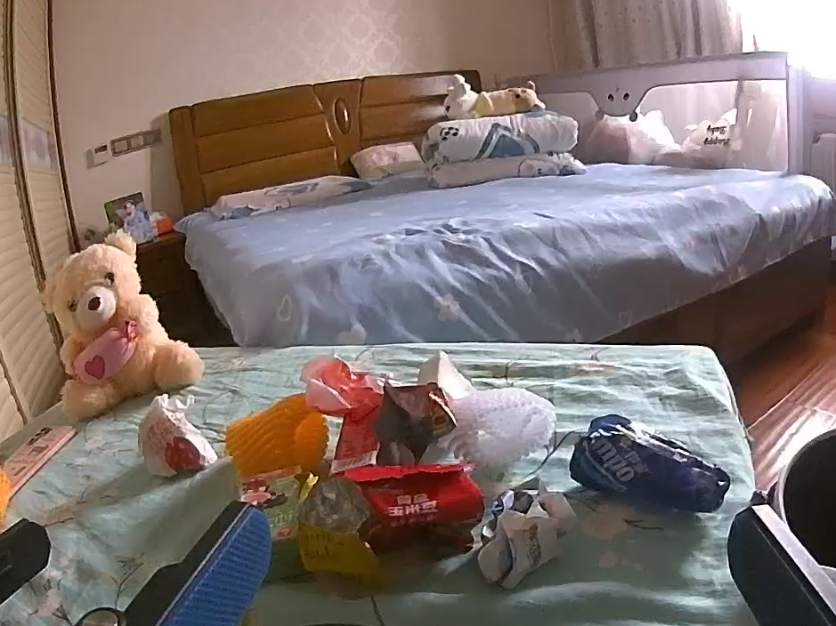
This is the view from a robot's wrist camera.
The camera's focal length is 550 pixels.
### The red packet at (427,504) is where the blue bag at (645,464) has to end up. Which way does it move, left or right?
left

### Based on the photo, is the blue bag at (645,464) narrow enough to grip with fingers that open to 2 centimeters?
nope

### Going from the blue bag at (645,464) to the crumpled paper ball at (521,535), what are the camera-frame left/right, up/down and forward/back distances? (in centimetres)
left by 8.2, then down by 2.7, then back by 5.1

